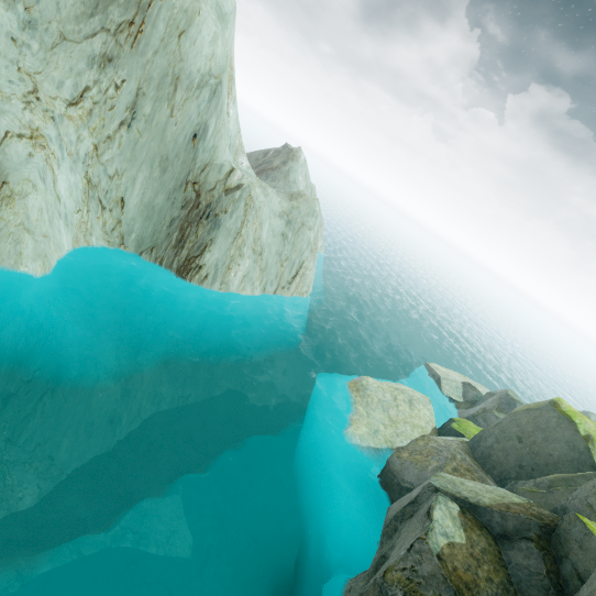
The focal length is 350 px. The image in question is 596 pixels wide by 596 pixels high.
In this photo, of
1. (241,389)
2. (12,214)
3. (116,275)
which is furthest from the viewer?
(241,389)

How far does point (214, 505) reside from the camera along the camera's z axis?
14.4 metres

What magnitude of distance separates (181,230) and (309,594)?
1766cm

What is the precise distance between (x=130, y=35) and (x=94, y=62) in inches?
80.8

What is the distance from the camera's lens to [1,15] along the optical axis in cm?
1401

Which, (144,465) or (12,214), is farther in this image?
(144,465)

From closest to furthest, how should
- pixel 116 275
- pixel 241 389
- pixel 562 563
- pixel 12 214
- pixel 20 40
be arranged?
pixel 562 563, pixel 12 214, pixel 20 40, pixel 116 275, pixel 241 389

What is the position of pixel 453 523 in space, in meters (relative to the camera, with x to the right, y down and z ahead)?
(4.18, 6.09, 9.37)

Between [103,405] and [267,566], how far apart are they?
10.6m

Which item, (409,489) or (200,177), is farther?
(200,177)

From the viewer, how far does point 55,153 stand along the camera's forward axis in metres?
15.1

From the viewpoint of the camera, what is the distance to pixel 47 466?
16.5 meters

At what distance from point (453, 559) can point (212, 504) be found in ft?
31.8

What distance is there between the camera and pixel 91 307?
1727 cm

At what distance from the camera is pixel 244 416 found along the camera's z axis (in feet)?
79.3

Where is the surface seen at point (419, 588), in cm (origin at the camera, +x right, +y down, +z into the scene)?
(281, 673, 802)

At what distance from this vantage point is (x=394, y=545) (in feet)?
32.2

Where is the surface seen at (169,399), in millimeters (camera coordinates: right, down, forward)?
(-7694, 6115, 20948)

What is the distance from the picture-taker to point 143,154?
59.4 feet

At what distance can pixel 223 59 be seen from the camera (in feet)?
60.9

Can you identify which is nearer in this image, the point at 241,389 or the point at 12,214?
the point at 12,214

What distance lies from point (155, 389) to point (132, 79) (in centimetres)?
1598

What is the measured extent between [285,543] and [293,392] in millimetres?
16576
